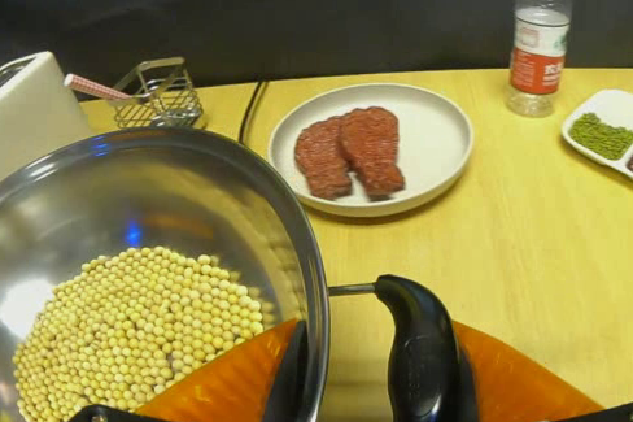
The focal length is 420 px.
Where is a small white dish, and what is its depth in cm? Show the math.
Pixel: (436, 127)
Edge pixels: (267, 149), (470, 149)
Size in the image = 470 − 267 = 203 px
True size ≈ 20.0 cm
Depth = focal length × true size ÷ size in the image = 420 × 20.0 ÷ 203 = 41.4 cm
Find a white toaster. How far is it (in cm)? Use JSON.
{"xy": [14, 117], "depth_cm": 30.6}
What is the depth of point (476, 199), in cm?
36.0
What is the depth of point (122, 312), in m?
0.19
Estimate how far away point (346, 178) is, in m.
0.38
